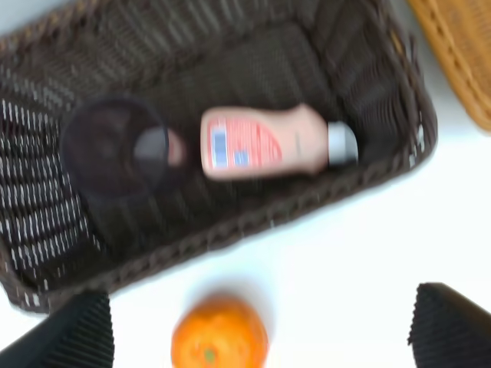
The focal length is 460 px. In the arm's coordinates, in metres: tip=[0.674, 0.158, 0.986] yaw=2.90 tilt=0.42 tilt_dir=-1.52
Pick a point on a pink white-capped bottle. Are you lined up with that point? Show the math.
Pink white-capped bottle: pixel (272, 141)
Going straight down, the gripper lands at: (292, 224)
Offset right in the picture ≈ -0.012 m
Offset up in the picture ≈ 0.064 m
Picture right, in the arm's axes = (cos(yaw), sin(yaw)) = (cos(2.90), sin(2.90)) = (-0.971, 0.239)
Picture up, in the arm's axes = (-sin(yaw), cos(yaw)) = (-0.239, -0.971)
Move = offset right × picture right + offset up × picture up = -0.012 × (-0.971, 0.239) + 0.064 × (-0.239, -0.971) = (-0.004, -0.065) m
New position = tip + move = (0.674, 0.158) + (-0.004, -0.065) = (0.670, 0.093) m
Length of the move = √((-0.004)² + (-0.065)²) = 0.065 m
Lined up (within 0.02 m)? 0.065 ≥ 0.02, so no
